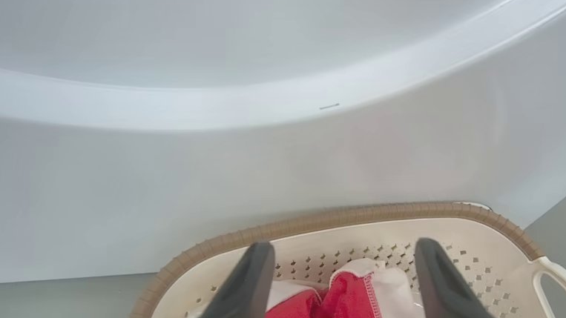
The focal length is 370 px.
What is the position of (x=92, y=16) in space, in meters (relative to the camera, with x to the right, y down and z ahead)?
(-0.071, -0.054, 0.153)

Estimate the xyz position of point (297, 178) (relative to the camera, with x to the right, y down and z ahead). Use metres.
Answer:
(0.009, 0.012, 0.222)

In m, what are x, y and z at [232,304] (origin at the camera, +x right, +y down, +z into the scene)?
(-0.011, 0.032, 0.080)

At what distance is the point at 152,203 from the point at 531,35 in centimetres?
22.1

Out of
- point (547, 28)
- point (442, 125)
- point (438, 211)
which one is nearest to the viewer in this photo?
point (547, 28)

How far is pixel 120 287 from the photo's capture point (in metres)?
0.355

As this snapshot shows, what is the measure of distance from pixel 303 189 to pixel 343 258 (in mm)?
87

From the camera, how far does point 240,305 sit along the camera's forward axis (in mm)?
79

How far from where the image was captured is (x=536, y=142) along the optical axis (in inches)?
8.14

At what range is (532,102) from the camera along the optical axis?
177 millimetres

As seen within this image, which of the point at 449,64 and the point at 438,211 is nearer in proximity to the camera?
the point at 449,64

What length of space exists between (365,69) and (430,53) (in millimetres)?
31

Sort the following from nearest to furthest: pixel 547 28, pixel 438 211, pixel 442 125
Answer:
pixel 547 28 < pixel 442 125 < pixel 438 211

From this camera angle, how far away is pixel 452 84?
166 mm

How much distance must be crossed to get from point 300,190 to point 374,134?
2.52 inches

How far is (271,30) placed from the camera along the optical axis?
6.31 inches

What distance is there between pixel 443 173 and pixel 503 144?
4.2 centimetres

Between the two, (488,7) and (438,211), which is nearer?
(488,7)

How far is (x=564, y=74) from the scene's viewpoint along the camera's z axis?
161 millimetres

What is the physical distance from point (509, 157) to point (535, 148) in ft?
0.054

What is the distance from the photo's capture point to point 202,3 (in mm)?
150

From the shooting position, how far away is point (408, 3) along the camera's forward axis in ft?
0.487
